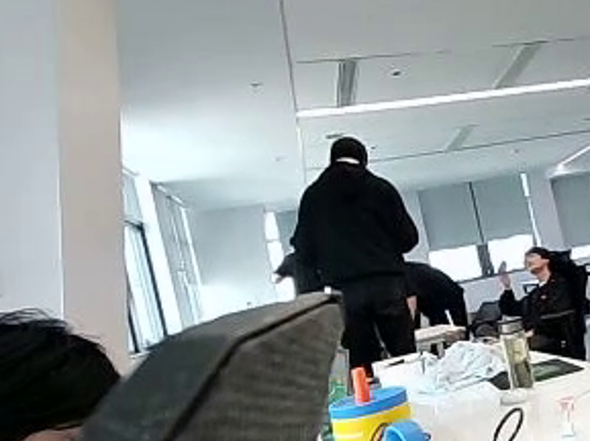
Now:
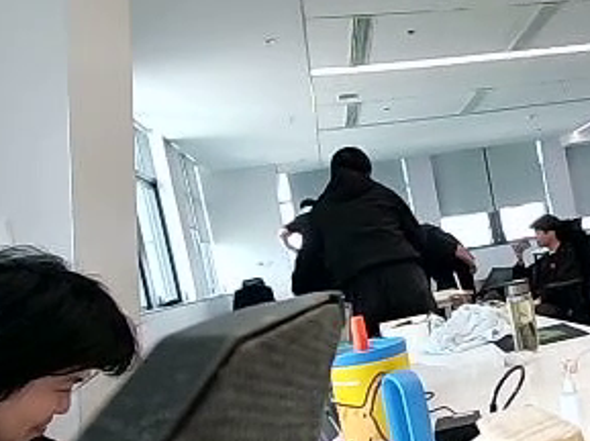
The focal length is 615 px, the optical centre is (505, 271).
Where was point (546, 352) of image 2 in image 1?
[541, 389]
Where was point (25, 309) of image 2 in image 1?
[22, 368]
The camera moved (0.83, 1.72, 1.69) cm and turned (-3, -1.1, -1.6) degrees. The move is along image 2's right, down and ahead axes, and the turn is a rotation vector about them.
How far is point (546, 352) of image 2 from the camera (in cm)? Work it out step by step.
In image 1: (541, 389)
Lens distortion: small
Without the rotation = (541, 389) rotated by (3, 1.1, 1.6) degrees = (550, 357)
Shift in y = 357 − 352 = 5 px, too small to triangulate
Estimated depth ≈ 150.2 cm
